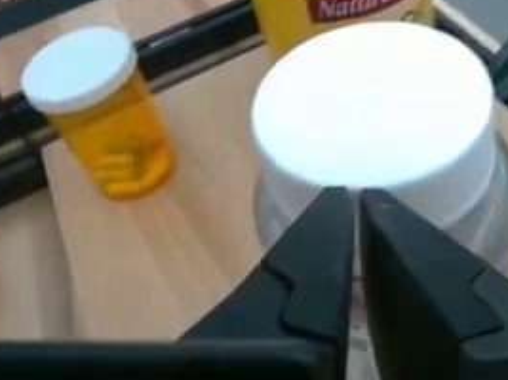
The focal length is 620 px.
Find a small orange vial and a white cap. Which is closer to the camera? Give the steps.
Small orange vial: pixel (84, 84), depth ≈ 23.2 cm
White cap: pixel (371, 107), depth ≈ 12.2 cm
Depths: 12.2 < 23.2
Closer: white cap
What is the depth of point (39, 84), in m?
0.236
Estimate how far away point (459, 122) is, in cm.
11.5
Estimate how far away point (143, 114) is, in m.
0.258
